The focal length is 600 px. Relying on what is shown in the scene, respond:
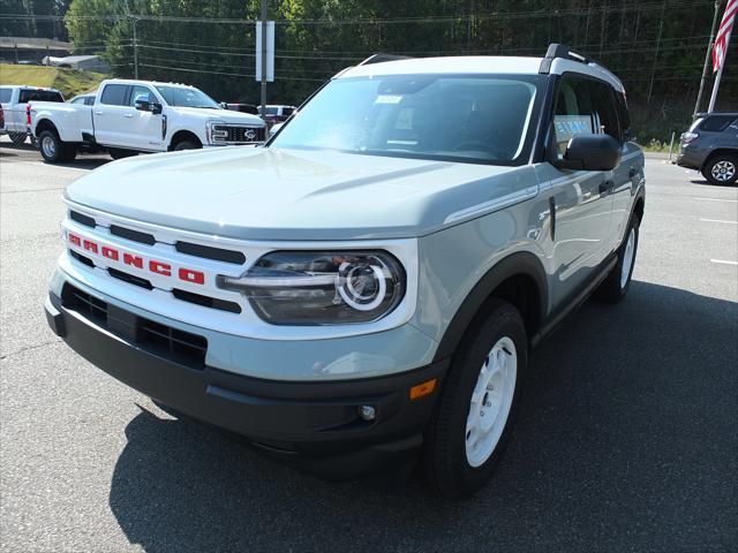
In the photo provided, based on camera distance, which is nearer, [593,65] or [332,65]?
[593,65]

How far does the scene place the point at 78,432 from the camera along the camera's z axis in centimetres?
302

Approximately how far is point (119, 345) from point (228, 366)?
566 millimetres

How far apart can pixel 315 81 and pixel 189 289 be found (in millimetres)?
60160

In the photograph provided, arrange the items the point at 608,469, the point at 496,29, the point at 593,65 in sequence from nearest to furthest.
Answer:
1. the point at 608,469
2. the point at 593,65
3. the point at 496,29

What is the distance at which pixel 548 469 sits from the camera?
9.39 feet

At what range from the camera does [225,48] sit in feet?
216

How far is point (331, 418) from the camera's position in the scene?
194cm

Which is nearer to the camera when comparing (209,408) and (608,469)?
(209,408)

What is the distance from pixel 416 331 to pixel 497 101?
5.97 ft

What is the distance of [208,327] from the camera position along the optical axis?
202cm

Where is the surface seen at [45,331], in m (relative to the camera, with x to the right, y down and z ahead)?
(-2.31, 0.39, 4.25)

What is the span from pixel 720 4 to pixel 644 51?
13.8 m

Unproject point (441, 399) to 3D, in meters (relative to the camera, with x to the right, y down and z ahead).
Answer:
(0.27, 0.46, 2.22)

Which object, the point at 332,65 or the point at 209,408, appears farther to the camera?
the point at 332,65

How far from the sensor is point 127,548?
2264 millimetres

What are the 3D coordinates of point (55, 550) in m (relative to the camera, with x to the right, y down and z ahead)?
(-1.18, 1.03, 2.24)

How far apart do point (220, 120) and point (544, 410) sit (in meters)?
11.3

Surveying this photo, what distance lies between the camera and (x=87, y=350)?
2457 millimetres

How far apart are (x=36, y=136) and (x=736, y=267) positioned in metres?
16.7

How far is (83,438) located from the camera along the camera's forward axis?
2.97 metres

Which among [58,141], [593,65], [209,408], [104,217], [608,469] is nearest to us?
[209,408]

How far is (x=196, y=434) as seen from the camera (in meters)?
3.02
